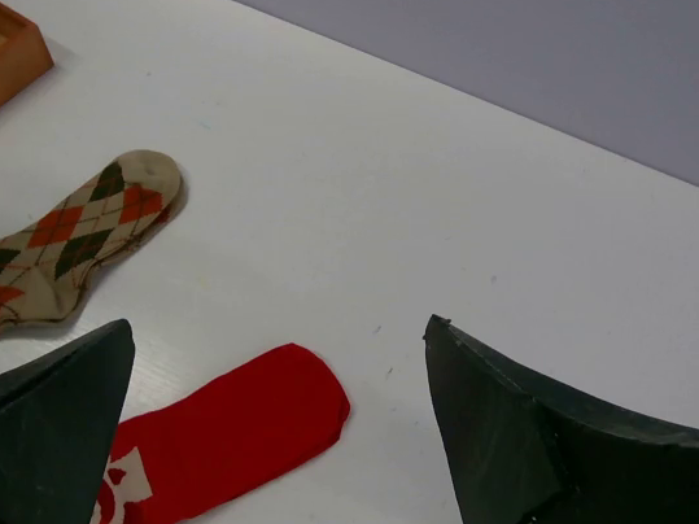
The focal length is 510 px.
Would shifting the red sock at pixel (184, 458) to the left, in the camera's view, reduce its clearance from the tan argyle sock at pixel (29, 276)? yes
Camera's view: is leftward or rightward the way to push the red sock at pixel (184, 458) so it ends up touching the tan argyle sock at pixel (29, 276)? leftward
